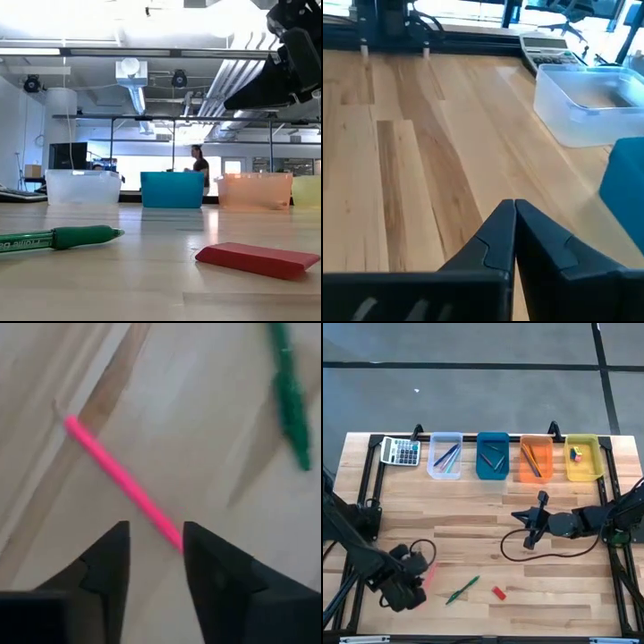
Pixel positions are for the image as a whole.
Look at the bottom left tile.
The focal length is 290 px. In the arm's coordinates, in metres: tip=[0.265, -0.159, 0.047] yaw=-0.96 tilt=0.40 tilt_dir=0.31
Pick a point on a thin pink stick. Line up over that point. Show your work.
Thin pink stick: at (119, 479)
Going straight down, the gripper lands at: (140, 522)
Offset right in the picture ~ -0.012 m
Offset up in the picture ~ 0.024 m
Picture right, in the arm's axes = (cos(yaw), sin(yaw)) = (cos(-0.96), sin(-0.96)) = (0.574, -0.819)
Picture up, in the arm's axes = (-sin(yaw), cos(yaw)) = (0.819, 0.574)
Move = offset right * picture right + offset up * picture up = -0.012 * (0.574, -0.819) + 0.024 * (0.819, 0.574) = (0.013, 0.024) m
Target = tip + move = (0.265, -0.159) + (0.013, 0.024) = (0.278, -0.135) m
Distance to move = sqrt(0.013**2 + 0.024**2) = 0.027 m
Already lined up (within 0.02 m)? 0.027 >= 0.02, so no
